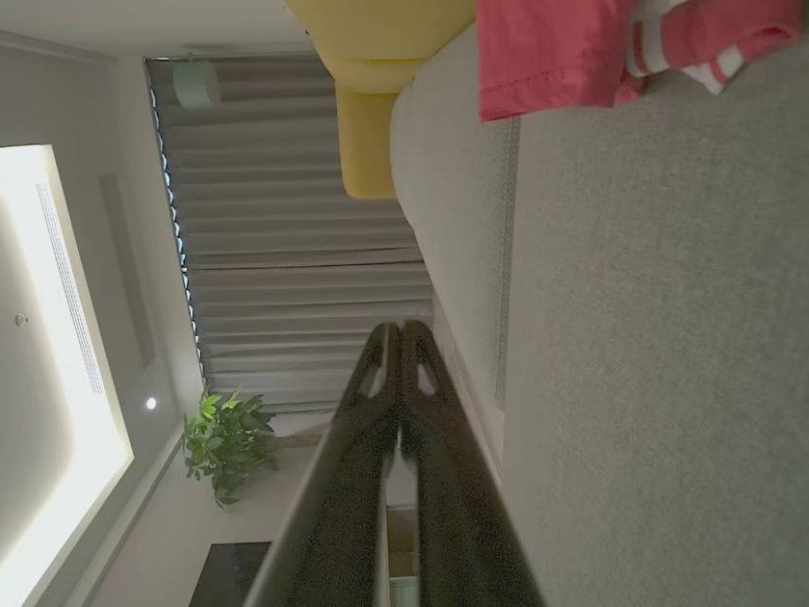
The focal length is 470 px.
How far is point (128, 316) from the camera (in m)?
3.535
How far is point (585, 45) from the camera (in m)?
0.149
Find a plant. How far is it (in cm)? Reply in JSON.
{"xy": [226, 435], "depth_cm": 339.2}
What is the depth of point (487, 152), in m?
0.564
